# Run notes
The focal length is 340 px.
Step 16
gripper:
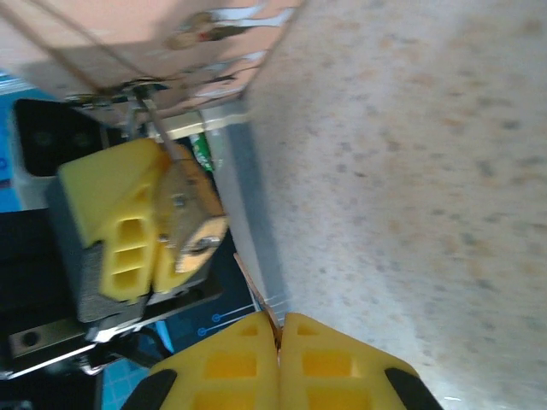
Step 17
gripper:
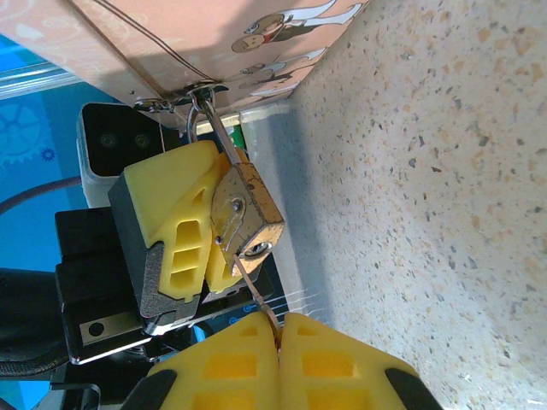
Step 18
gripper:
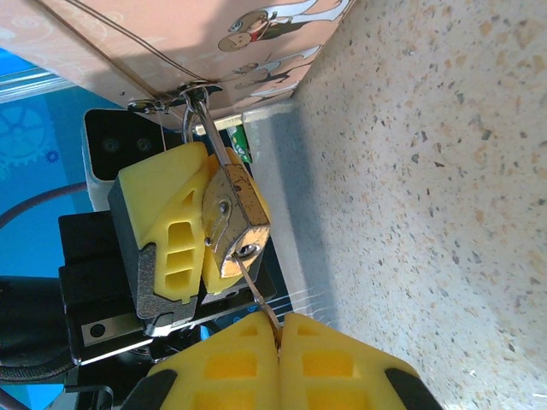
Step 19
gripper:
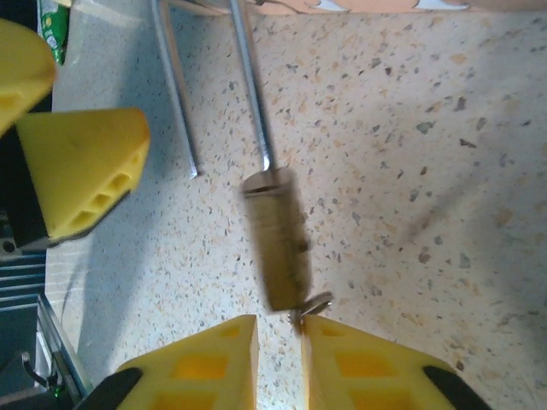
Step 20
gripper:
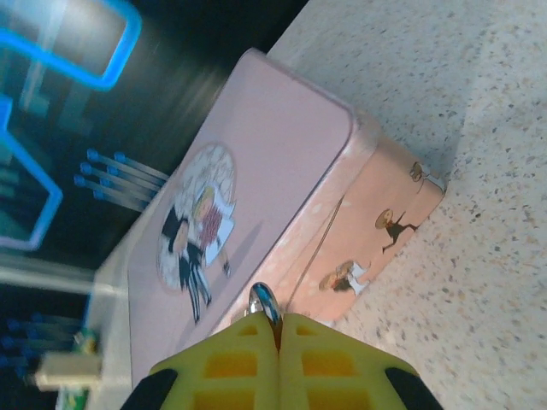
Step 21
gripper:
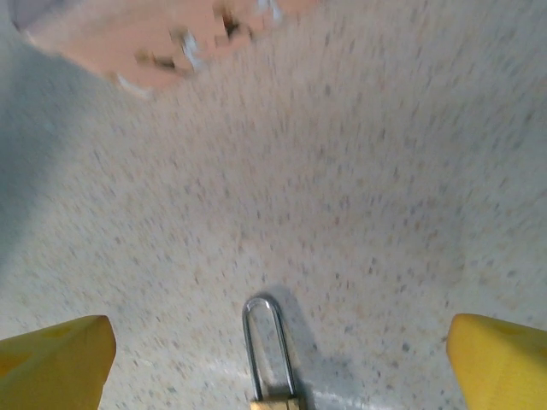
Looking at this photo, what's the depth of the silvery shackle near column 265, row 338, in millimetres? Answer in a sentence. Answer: From the viewpoint of this photo, the silvery shackle near column 265, row 338 is 193 millimetres away.
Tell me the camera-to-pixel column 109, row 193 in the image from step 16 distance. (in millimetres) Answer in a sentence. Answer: The distance from the camera to pixel column 109, row 193 in the image from step 16 is 112 millimetres.
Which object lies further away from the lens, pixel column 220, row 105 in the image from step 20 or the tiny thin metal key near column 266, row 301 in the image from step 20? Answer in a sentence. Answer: Of the pair pixel column 220, row 105 in the image from step 20 and the tiny thin metal key near column 266, row 301 in the image from step 20, the one farther out is pixel column 220, row 105 in the image from step 20.
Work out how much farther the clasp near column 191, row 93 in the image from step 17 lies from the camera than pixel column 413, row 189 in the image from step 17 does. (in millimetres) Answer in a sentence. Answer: The clasp near column 191, row 93 in the image from step 17 is farther from the camera than pixel column 413, row 189 in the image from step 17 by 21 millimetres.
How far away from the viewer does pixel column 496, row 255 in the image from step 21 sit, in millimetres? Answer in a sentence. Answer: Pixel column 496, row 255 in the image from step 21 sits 152 millimetres from the camera.
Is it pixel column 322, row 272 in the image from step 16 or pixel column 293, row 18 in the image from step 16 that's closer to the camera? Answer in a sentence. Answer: Of pixel column 322, row 272 in the image from step 16 and pixel column 293, row 18 in the image from step 16, the camera is closer to pixel column 293, row 18 in the image from step 16.
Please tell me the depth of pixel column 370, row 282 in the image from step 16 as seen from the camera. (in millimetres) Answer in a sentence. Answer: Pixel column 370, row 282 in the image from step 16 has a depth from the camera of 118 millimetres.
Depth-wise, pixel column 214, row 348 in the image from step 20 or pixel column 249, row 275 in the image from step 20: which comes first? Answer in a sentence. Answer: Of the two, pixel column 214, row 348 in the image from step 20 and pixel column 249, row 275 in the image from step 20, the one nearest the camera is pixel column 214, row 348 in the image from step 20.
